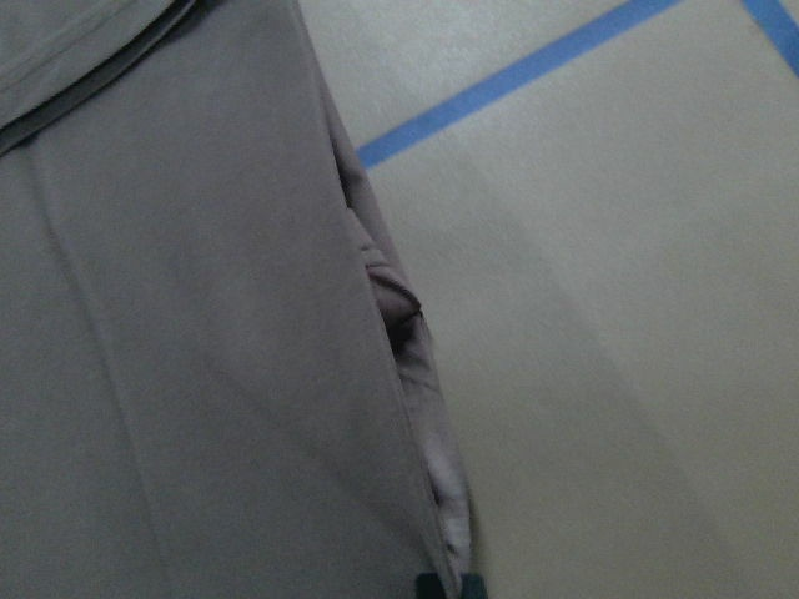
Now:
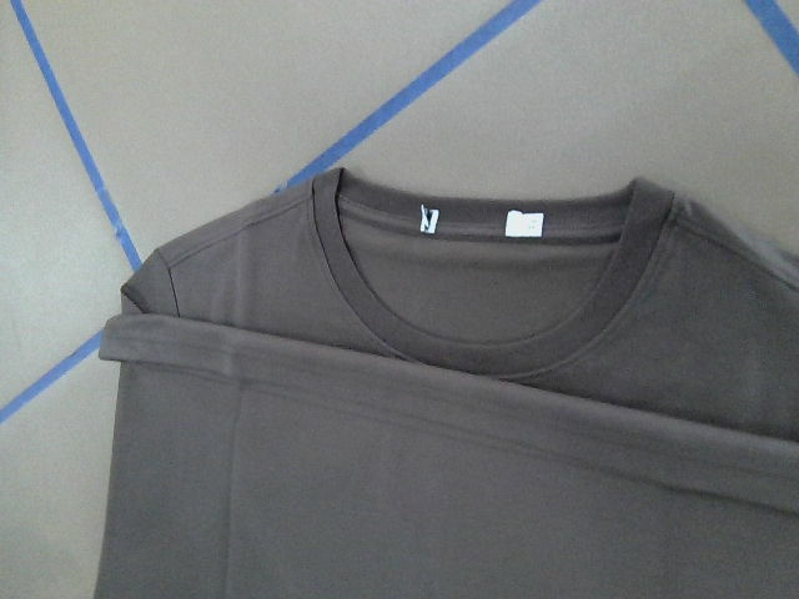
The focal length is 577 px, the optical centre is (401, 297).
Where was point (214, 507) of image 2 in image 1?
out of view
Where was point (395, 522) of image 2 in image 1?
out of view
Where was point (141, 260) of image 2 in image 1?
out of view
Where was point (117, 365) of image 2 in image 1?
out of view
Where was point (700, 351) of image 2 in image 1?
out of view
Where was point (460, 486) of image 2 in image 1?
out of view
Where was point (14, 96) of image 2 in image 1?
out of view
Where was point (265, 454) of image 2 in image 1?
out of view
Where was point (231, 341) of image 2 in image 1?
out of view
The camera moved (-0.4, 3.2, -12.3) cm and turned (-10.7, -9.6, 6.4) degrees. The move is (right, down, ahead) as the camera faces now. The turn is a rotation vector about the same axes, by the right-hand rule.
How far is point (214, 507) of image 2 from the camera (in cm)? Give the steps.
In image 1: out of view, so can't triangulate
Depth ≈ 39.5 cm
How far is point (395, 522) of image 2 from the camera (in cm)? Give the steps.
In image 1: out of view, so can't triangulate
Depth ≈ 34.1 cm
